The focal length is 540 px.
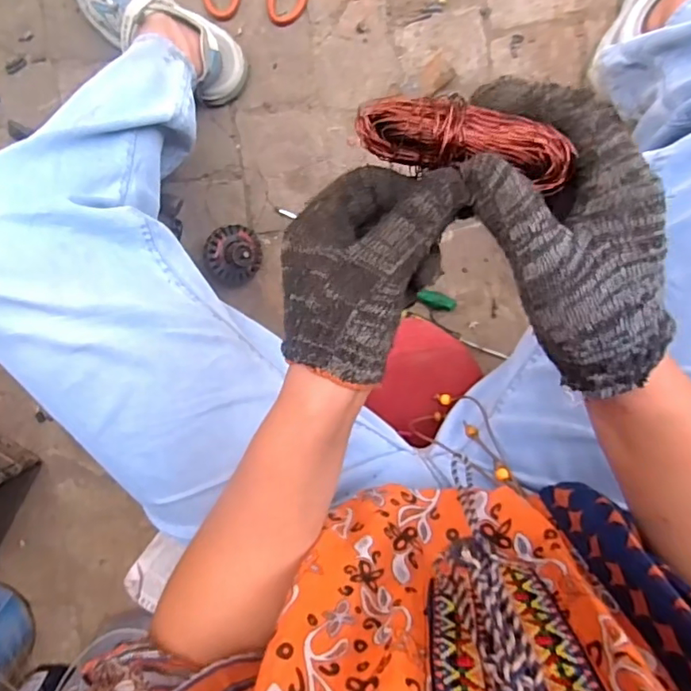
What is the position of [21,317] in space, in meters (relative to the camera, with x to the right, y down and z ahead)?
(-0.223, -0.019, 0.349)

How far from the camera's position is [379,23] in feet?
2.346

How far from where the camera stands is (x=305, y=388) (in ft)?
0.895

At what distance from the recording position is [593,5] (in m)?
0.724

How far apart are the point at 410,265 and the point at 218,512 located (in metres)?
0.178

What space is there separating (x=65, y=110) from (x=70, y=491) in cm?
57.2

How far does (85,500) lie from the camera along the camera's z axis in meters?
0.801

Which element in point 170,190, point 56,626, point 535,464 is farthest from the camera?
point 56,626

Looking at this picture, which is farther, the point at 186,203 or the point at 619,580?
the point at 186,203

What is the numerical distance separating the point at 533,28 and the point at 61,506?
0.946m

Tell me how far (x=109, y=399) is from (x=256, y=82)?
1.711ft

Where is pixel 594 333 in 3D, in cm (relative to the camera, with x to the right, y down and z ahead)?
(10.9, -0.6, 25.7)

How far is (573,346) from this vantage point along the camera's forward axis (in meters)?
0.265

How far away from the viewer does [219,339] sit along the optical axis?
43.3cm

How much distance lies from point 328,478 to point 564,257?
16.8 centimetres

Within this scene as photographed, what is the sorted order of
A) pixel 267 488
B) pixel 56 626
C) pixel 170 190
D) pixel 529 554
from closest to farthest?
pixel 267 488 → pixel 529 554 → pixel 170 190 → pixel 56 626

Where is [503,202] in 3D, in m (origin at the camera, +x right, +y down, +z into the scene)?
(0.068, -0.063, 0.247)

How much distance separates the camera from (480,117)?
25.4 centimetres

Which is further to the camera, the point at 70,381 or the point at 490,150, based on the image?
the point at 70,381

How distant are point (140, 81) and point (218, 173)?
0.668 ft

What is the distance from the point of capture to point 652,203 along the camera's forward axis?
0.250m

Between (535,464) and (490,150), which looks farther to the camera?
(535,464)

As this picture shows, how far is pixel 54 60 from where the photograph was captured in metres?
0.699
